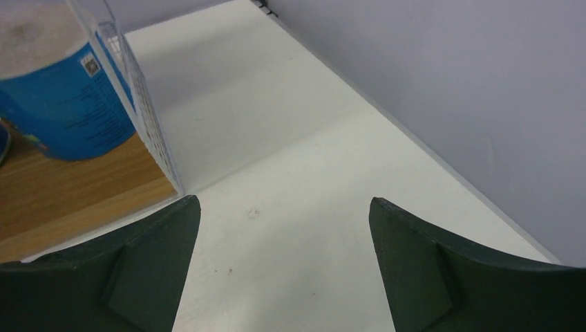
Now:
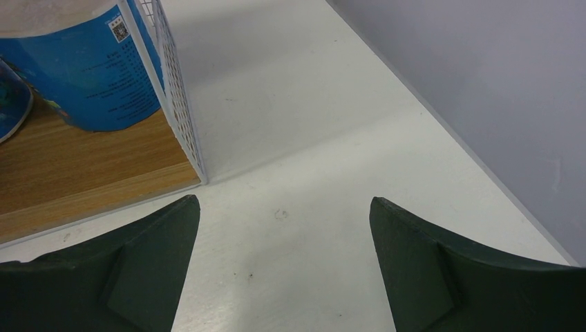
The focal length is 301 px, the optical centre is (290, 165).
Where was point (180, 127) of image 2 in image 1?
[154, 145]
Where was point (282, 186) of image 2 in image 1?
[253, 189]
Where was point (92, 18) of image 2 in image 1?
[66, 57]
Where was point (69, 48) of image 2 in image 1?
[46, 84]
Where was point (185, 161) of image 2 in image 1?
[162, 176]
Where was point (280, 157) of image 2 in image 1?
[248, 164]
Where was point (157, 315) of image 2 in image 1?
on the gripper
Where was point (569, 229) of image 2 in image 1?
[508, 196]
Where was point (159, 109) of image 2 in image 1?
[135, 133]
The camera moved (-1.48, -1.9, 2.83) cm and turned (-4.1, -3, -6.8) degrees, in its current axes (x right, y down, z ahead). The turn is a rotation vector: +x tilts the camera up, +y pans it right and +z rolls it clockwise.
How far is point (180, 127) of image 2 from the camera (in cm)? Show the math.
In image 1: (154, 145)
Lens distortion: small
Without the rotation = (154, 145) rotated by (4.1, 3, 6.8) degrees = (176, 109)
Shift in y = 109 - 127 = -18 px
Pixels from centre = 109 - 165 = -56 px
Depth = (focal length * move down - pixels from centre * move ahead) / shift = (301 * (-1.9) - (-56) * 2.83) / (-18) = (-571.9 - (-158.48)) / (-18) = -413.42 / (-18) = 23.0 cm
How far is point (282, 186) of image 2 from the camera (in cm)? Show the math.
In image 1: (253, 189)
Lens distortion: small
Without the rotation = (253, 189) rotated by (4.1, 3, 6.8) degrees = (268, 164)
Shift in y = 164 - 186 = -22 px
Pixels from centre = 164 - 165 = -1 px
Depth = (focal length * move down - pixels from centre * move ahead) / shift = (301 * (-1.9) - (-1) * 2.83) / (-22) = (-571.9 - (-2.83)) / (-22) = -569.07 / (-22) = 25.9 cm
